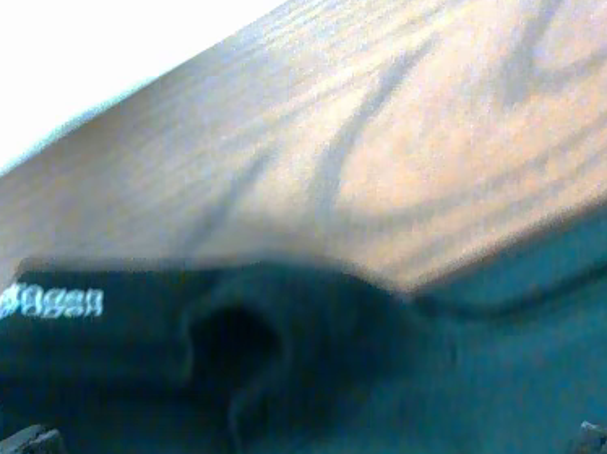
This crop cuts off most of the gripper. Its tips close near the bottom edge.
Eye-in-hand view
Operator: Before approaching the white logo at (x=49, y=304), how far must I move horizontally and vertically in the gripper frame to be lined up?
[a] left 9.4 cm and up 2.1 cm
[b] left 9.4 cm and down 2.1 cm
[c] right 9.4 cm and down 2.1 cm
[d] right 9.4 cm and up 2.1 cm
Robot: [b] left 9.4 cm and down 2.1 cm
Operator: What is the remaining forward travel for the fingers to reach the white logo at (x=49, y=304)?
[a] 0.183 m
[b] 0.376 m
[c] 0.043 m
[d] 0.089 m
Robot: [d] 0.089 m
